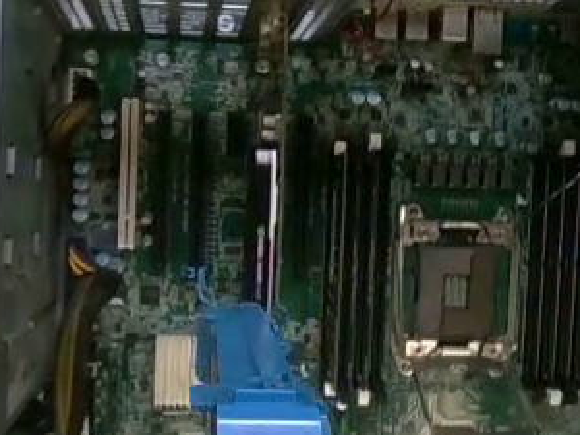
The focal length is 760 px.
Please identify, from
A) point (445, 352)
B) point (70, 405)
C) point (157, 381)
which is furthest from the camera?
point (445, 352)

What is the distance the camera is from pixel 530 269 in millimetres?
477

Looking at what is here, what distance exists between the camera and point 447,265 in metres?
0.47

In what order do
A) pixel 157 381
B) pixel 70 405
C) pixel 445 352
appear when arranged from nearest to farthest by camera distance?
pixel 70 405, pixel 157 381, pixel 445 352

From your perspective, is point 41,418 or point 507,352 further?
point 507,352

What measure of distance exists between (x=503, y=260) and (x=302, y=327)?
0.13 meters

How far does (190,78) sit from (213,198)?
7.2 cm

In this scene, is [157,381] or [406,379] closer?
[157,381]

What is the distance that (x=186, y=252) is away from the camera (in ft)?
1.47

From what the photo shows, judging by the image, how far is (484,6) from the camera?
438 millimetres

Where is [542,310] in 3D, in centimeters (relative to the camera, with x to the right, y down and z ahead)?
(15.2, 5.7, 47.8)

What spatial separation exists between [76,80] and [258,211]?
0.389 ft

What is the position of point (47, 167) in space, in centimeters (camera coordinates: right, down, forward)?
(-12.7, -2.6, 38.8)

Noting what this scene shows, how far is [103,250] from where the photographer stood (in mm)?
434

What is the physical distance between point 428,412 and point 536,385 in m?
0.07

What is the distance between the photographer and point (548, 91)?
481mm

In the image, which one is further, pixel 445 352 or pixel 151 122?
pixel 445 352

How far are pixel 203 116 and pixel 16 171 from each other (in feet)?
0.47

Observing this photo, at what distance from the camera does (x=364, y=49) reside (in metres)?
0.46

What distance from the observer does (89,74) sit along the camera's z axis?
0.43 metres

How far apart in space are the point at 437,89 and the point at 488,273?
0.11 m

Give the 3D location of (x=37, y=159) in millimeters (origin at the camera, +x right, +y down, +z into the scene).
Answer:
(-123, -28, 362)

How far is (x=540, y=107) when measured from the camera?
1.574 feet
